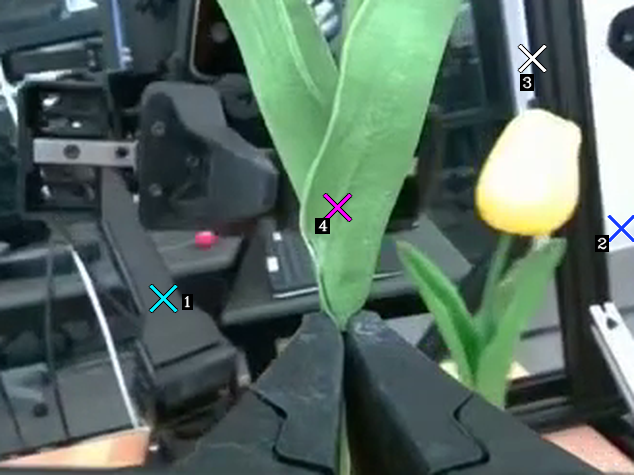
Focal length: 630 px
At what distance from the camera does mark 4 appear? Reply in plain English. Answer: Mark 4 appears at a camera distance of 10.8 cm.
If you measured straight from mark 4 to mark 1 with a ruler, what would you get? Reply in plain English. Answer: Mark 1 lies at a distance from mark 4 of about 46.5 cm.
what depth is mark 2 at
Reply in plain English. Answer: The estimated depth of mark 2 from the camera is 340.4 cm.
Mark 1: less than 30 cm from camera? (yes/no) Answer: no
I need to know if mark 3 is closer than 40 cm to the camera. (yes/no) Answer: no
